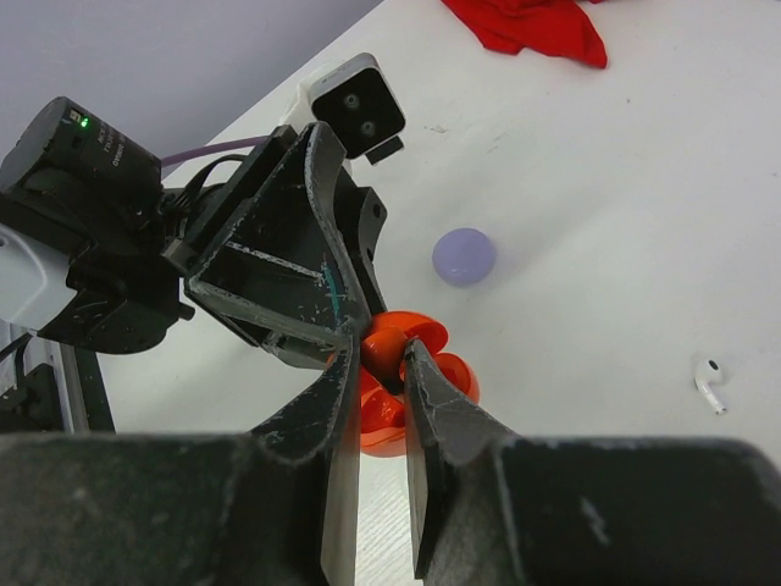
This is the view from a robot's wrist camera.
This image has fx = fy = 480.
- the purple disc at 465,253/the white earbud at 709,375 farther from lens: The purple disc
- the purple disc at 465,253 breadth: 49 mm
